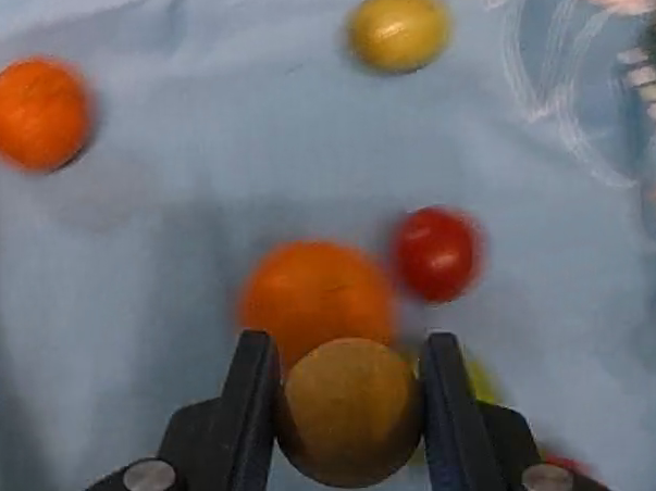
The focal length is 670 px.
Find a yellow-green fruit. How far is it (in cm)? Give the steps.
Pixel: (399, 32)
Edges: (348, 31), (450, 31)
Size in pixels = 450 - 348 = 102 px
Actual size ≈ 4.4 cm
Distance from the camera = focal length × actual size / size in pixels = 670 × 4.4 / 102 = 28.9 cm
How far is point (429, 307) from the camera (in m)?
0.23
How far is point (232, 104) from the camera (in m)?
0.27
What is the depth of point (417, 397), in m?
0.11
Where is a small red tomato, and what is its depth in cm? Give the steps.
Pixel: (436, 247)
Edges: (437, 208), (437, 302)
Size in pixels = 302 - 208 = 94 px
Actual size ≈ 3.1 cm
Distance from the camera = focal length × actual size / size in pixels = 670 × 3.1 / 94 = 22.1 cm
